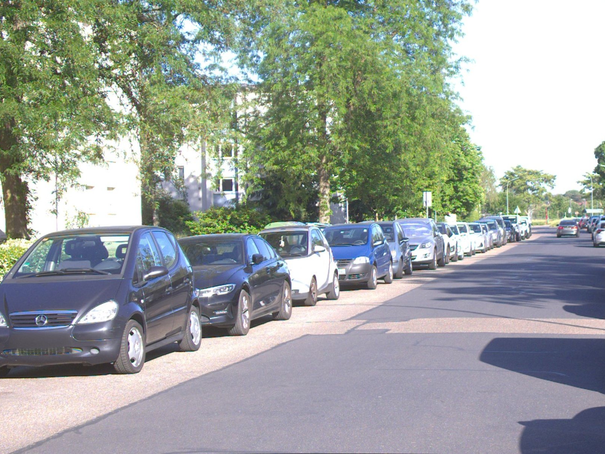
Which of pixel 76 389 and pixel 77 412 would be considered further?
pixel 76 389

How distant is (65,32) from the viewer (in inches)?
1063

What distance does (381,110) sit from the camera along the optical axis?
243 ft

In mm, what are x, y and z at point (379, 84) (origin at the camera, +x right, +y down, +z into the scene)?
(3818, -7034, 64490)

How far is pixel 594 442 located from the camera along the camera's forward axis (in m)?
8.92

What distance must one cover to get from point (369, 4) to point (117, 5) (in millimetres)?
43007

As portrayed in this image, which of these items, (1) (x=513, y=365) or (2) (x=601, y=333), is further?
(2) (x=601, y=333)

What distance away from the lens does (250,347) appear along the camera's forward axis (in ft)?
53.0

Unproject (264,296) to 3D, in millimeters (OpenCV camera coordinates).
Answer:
(-542, 999, 18753)

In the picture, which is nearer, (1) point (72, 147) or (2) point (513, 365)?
(2) point (513, 365)

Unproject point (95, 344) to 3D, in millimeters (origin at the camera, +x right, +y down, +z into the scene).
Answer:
(-2099, 1183, 13199)

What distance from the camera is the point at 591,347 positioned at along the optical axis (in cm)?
1552

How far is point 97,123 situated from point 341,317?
26.0ft

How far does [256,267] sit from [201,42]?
15.8m

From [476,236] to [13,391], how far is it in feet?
148

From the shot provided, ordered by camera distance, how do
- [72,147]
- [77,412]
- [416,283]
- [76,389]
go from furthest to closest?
[416,283] → [72,147] → [76,389] → [77,412]

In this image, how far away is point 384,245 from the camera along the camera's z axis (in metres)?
30.5

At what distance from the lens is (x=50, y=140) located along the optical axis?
99.1 feet

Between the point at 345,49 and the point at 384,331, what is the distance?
4703 cm

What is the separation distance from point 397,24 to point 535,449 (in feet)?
211

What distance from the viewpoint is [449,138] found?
6859 centimetres

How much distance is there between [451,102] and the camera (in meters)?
65.0

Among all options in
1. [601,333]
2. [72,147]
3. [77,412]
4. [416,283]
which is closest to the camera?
[77,412]
